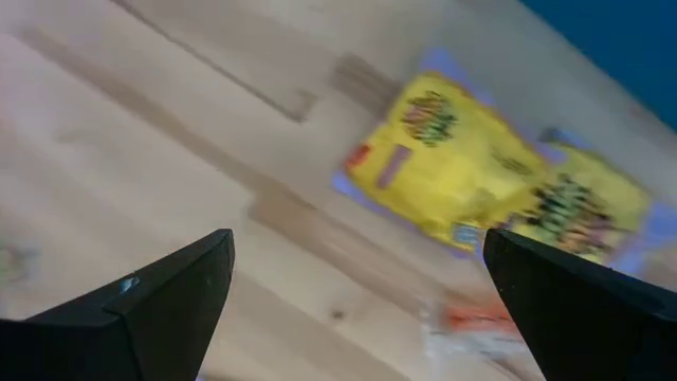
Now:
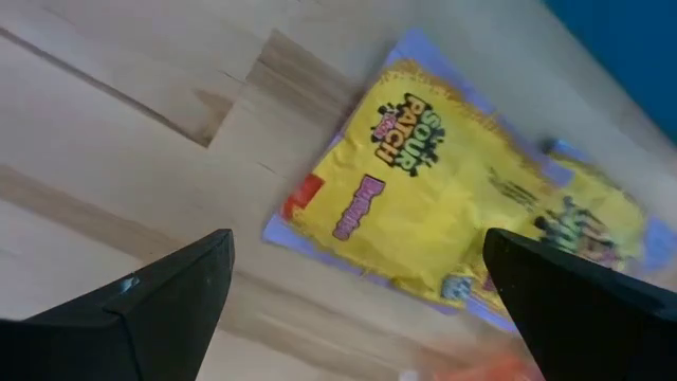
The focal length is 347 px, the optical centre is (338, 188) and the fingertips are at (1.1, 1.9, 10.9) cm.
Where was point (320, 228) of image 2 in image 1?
[367, 180]
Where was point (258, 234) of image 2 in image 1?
[328, 182]
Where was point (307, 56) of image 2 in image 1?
[366, 67]
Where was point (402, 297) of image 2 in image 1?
[425, 239]
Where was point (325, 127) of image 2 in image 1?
[375, 113]
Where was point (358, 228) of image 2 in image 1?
[393, 181]
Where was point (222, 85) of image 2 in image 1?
[311, 86]
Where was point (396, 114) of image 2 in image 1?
[421, 105]
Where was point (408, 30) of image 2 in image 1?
[434, 48]
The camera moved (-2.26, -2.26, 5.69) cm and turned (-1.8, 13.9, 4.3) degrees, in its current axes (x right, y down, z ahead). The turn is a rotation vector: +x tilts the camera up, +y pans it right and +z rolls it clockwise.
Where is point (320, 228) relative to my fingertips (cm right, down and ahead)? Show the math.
In image 1: (367, 180)
Lens distortion: small
Corrected for the turn = (367, 180) rotated by (1.8, -13.9, -4.3) degrees = (281, 170)
Parallax in y = 170 − 228 = -58 px
Pixels from centre = 170 − 188 = -18 px
Depth = (focal length × move down − pixels from centre × move ahead) ÷ parallax = (347 × (-2.26) − (-18) × 5.69) ÷ (-58) = (-784.22 − (-102.42)) ÷ (-58) = -681.8 ÷ (-58) = 11.8 cm
Right of the camera = (x − centre x) × depth ÷ focal length = (320 − 338) × 11.8 ÷ 347 = -0.6 cm
Down from the camera = (y − centre y) × depth ÷ focal length = (228 − 188) × 11.8 ÷ 347 = 1.4 cm
Offset = (right, down, depth) − fingertips = (-0.6, 1.4, 11.8) − (1.1, 1.9, 10.9) = (-1.7, -0.5, 0.9) cm
Between the fingers? maybe
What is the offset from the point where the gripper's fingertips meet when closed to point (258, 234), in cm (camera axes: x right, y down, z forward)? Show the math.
In image 1: (328, 182)
Lens distortion: small
Corrected for the turn = (328, 182) rotated by (1.8, -13.9, -4.3) degrees = (241, 175)
Parallax in y = 175 − 234 = -59 px
Pixels from centre = 175 − 188 = -13 px
Depth = (focal length × move down − pixels from centre × move ahead) ÷ parallax = (347 × (-2.26) − (-13) × 5.69) ÷ (-59) = (-784.22 − (-73.97)) ÷ (-59) = -710.25 ÷ (-59) = 12.0 cm
Right of the camera = (x − centre x) × depth ÷ focal length = (258 − 338) × 12.0 ÷ 347 = -2.8 cm
Down from the camera = (y − centre y) × depth ÷ focal length = (234 − 188) × 12.0 ÷ 347 = 1.6 cm
Offset = (right, down, depth) − fingertips = (-2.8, 1.6, 12.0) − (1.1, 1.9, 10.9) = (-3.9, -0.3, 1.1) cm
Between the fingers? maybe
